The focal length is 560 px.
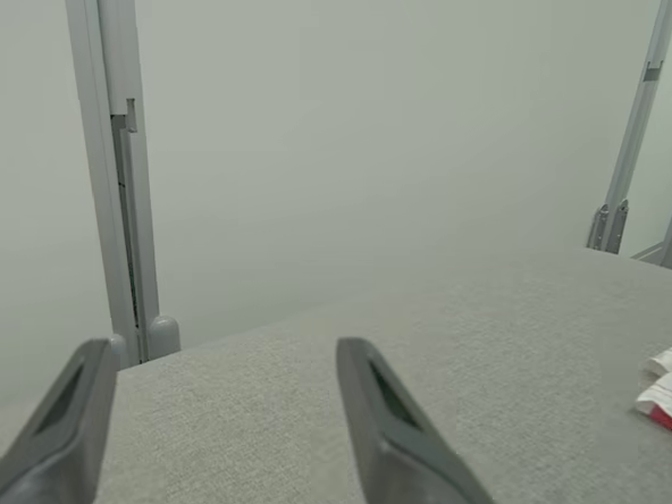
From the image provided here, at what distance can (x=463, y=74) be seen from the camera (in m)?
0.878

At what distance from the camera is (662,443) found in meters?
0.320

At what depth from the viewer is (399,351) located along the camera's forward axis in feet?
1.288

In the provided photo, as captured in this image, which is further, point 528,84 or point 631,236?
point 631,236

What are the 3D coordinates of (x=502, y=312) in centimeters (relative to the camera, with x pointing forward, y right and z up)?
(47.1, 13.1, -5.0)

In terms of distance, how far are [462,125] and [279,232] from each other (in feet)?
1.140

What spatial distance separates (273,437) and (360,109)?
569mm

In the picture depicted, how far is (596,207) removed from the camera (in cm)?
124.4

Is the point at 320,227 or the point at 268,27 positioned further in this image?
the point at 320,227

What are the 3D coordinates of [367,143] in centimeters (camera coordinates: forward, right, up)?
(80.2, 4.0, 14.7)

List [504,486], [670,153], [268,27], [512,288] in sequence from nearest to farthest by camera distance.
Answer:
[504,486] < [512,288] < [268,27] < [670,153]

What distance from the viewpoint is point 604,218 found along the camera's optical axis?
1244 mm

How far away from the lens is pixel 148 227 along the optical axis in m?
0.625

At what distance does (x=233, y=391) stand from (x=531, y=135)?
845 mm

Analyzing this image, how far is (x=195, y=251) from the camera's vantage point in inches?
26.62

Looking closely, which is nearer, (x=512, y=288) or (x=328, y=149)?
(x=512, y=288)

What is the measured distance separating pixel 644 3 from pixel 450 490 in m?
1.253

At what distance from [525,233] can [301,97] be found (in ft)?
1.915

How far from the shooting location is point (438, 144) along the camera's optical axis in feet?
2.924

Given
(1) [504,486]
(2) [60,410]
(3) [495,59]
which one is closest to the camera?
(2) [60,410]

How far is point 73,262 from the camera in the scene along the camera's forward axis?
56.9 cm

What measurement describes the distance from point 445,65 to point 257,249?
37.8cm

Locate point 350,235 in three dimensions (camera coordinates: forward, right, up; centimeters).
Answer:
(83.3, 1.9, 2.2)
